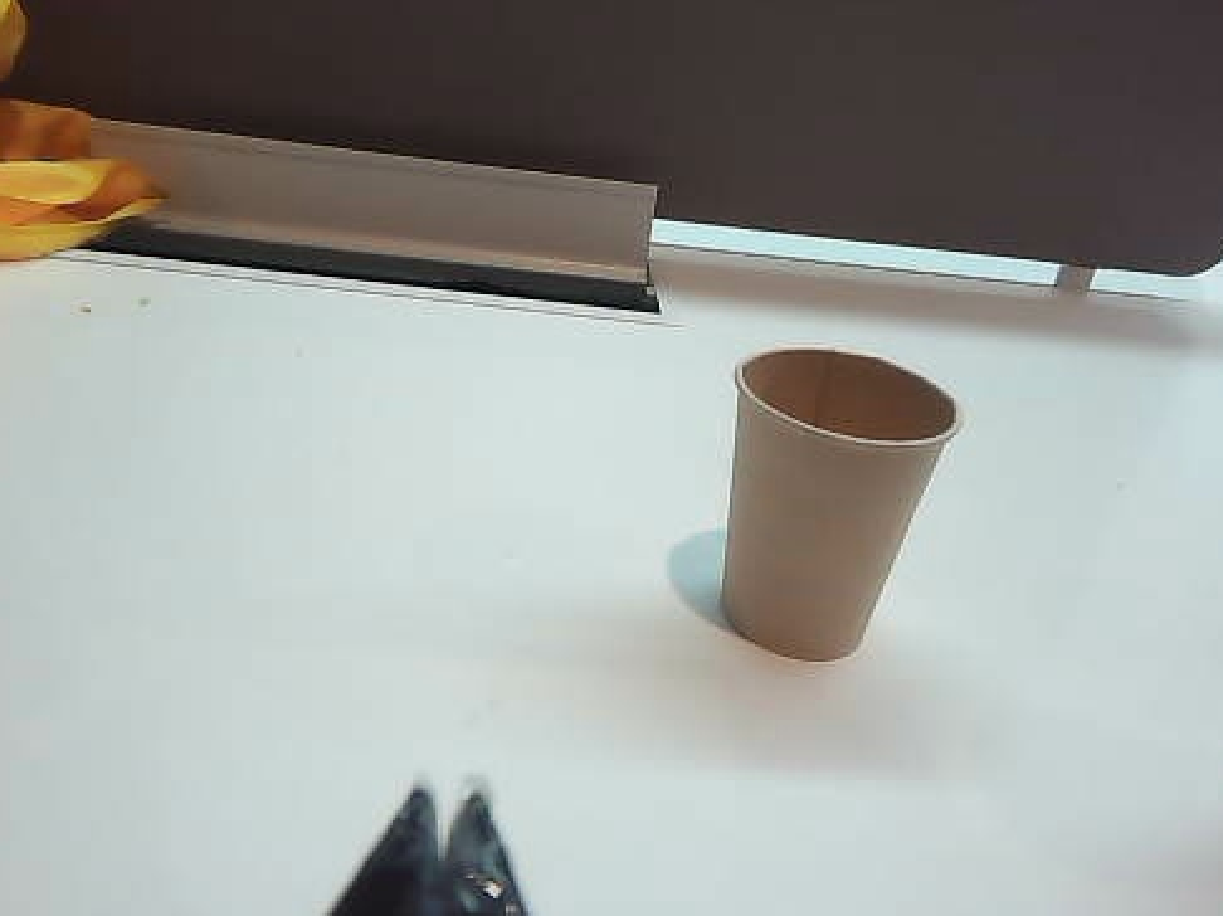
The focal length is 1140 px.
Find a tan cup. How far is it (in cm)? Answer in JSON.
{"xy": [834, 499], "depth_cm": 36.3}
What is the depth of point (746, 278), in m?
0.766
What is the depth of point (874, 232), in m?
0.791
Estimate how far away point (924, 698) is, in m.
0.387
